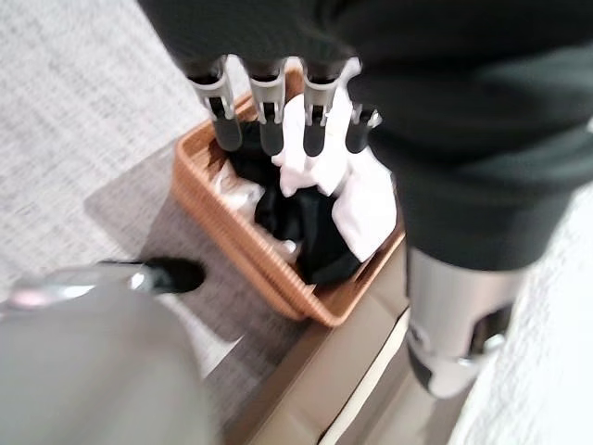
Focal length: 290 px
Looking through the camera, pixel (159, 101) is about 0.646 meters away.
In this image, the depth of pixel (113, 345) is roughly 0.197 meters.
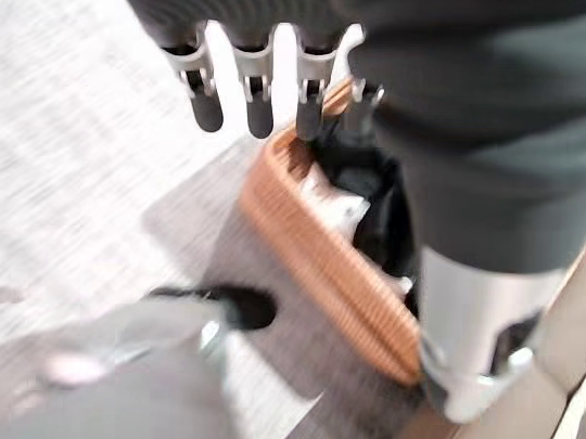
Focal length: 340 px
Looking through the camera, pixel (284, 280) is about 0.580 meters away.
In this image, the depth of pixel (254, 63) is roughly 0.135 meters.
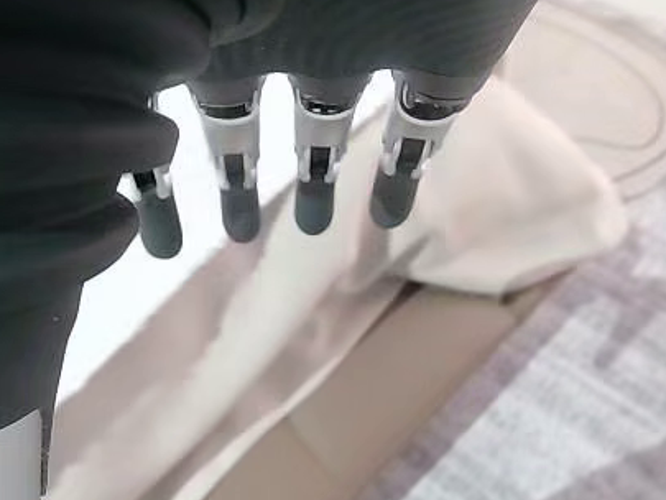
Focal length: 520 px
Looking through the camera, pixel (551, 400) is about 0.691 meters away.
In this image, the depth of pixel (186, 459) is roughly 0.318 meters.
